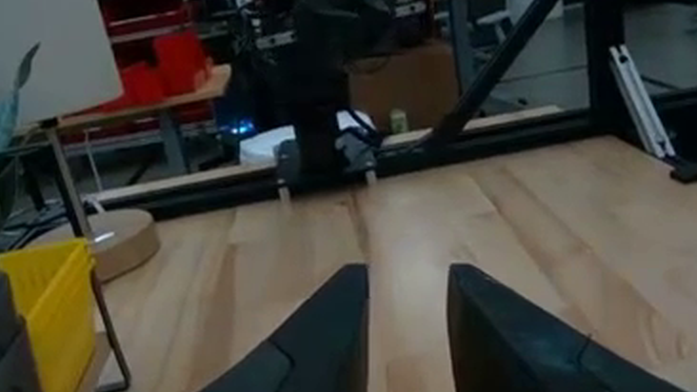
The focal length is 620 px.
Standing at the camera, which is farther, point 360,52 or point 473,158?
point 473,158

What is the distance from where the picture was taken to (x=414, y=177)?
2.506 ft

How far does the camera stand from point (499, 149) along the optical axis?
790 mm

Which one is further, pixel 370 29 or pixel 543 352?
pixel 370 29

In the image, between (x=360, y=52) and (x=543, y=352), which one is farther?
(x=360, y=52)

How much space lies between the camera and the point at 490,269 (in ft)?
1.68

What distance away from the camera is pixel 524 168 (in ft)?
2.37

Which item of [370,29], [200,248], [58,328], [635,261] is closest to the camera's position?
[58,328]

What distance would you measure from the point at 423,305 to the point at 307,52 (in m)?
0.27

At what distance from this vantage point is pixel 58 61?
1.860ft

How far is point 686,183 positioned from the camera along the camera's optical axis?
0.60 m

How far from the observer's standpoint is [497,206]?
24.96 inches

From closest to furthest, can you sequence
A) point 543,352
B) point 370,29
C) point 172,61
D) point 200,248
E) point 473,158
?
point 543,352 < point 370,29 < point 200,248 < point 473,158 < point 172,61

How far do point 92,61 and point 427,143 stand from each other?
1.327 feet

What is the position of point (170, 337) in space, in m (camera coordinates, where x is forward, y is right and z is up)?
(0.510, -0.146, -0.116)

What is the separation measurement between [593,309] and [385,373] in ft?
0.50

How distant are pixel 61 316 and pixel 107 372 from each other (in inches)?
6.05

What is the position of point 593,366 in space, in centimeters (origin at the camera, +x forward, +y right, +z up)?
(6.9, 2.8, -1.9)

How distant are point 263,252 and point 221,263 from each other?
4.4 centimetres

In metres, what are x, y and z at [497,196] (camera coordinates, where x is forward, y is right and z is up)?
(0.656, 0.160, -0.001)

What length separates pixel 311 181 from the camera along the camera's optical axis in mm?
779

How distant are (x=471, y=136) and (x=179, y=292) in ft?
1.42

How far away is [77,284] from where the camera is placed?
35.7cm
